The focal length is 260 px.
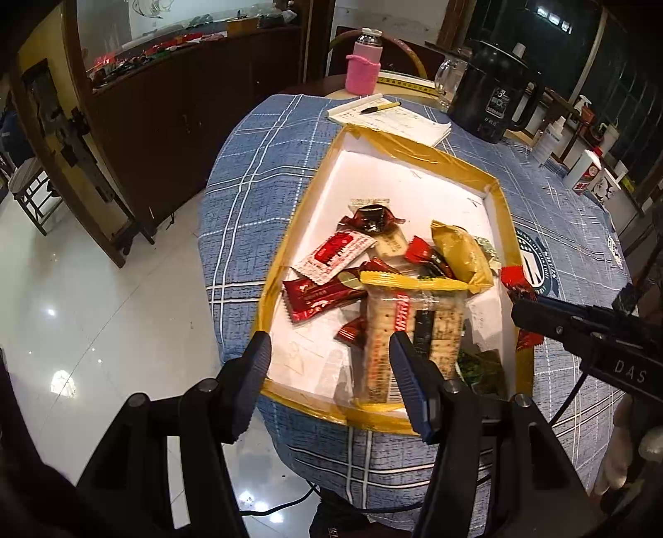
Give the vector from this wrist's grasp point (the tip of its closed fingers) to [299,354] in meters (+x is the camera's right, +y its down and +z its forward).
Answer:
(-0.022, 0.026, 0.054)

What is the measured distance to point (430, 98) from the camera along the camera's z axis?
53.8cm

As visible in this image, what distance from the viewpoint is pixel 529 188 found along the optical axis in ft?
1.25

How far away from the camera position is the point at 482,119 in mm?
407

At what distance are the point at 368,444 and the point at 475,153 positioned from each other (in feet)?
1.65

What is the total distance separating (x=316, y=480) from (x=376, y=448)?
0.08 meters

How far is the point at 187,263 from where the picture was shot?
3.414 feet

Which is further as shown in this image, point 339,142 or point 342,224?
point 339,142

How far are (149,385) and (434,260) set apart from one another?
42.15 inches

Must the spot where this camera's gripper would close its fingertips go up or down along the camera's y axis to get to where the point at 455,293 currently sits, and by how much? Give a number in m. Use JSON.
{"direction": "up", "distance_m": 0.021}

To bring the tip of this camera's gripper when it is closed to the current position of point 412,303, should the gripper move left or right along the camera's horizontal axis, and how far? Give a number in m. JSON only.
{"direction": "right", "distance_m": 0.054}

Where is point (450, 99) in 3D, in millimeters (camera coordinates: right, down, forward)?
(315, -449, 492)

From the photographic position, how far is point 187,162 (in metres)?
1.04

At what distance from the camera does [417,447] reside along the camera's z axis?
0.516 ft

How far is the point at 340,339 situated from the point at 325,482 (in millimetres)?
138

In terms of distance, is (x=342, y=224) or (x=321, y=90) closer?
(x=342, y=224)

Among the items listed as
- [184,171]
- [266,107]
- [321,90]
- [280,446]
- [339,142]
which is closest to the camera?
[280,446]

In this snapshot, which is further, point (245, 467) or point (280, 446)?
point (245, 467)

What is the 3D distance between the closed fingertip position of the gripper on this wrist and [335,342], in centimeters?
6.5

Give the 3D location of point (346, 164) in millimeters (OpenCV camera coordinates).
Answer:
(22, -137, 302)

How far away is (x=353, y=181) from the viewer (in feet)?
0.94

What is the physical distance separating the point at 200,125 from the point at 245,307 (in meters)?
1.18

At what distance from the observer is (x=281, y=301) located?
0.658 ft

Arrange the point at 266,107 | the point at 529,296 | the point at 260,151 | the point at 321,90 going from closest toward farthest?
the point at 529,296 < the point at 260,151 < the point at 266,107 < the point at 321,90

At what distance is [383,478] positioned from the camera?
0.474 feet

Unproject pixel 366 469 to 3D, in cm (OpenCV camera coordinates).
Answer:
(2.9, 15.0, 15.1)

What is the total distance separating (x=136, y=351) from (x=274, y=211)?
1009mm
